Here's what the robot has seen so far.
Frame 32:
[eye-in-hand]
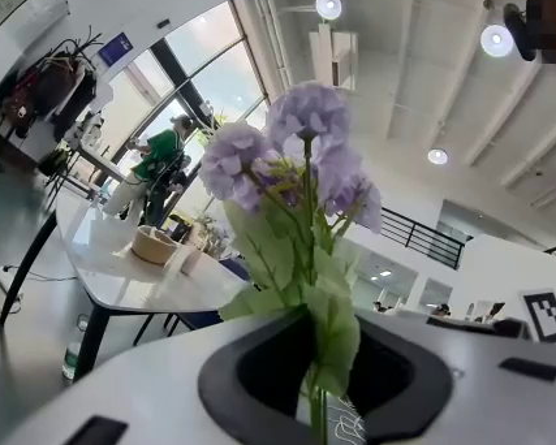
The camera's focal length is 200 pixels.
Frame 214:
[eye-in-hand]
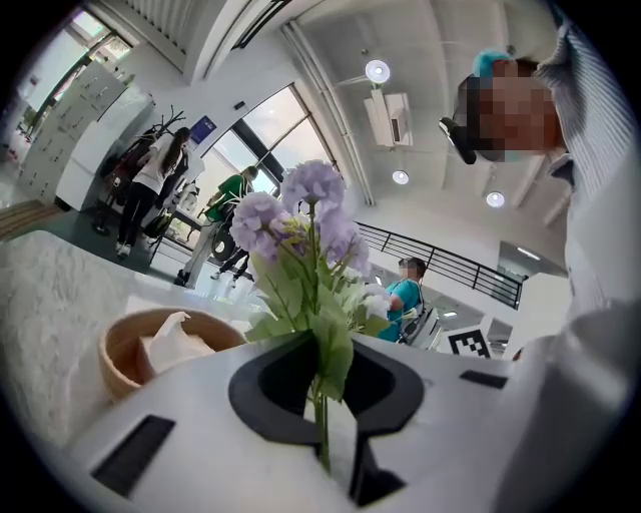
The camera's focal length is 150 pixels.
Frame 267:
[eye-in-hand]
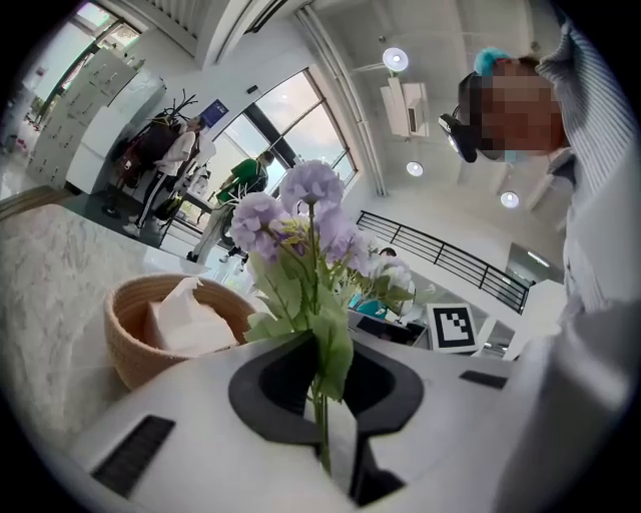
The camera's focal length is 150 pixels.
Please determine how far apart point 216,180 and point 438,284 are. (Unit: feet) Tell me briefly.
19.5 ft or so.
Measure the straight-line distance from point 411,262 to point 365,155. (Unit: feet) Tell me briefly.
About 12.2 ft apart.
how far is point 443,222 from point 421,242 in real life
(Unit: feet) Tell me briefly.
Approximately 3.4 ft.
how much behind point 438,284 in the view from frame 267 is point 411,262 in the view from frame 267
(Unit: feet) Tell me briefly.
By about 1.9 ft.
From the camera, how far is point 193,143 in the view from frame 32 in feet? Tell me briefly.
Close to 13.1 ft.
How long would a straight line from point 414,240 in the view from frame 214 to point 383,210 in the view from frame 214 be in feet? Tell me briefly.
5.6 ft or so.
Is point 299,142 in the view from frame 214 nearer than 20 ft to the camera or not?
Yes
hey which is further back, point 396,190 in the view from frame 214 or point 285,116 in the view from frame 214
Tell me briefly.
It would be point 396,190 in the view from frame 214.
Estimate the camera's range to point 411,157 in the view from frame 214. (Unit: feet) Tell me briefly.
Looks like 13.4 ft.
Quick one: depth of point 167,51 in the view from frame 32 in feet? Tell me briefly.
Maybe 8.2 ft.
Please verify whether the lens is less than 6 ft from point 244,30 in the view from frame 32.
No
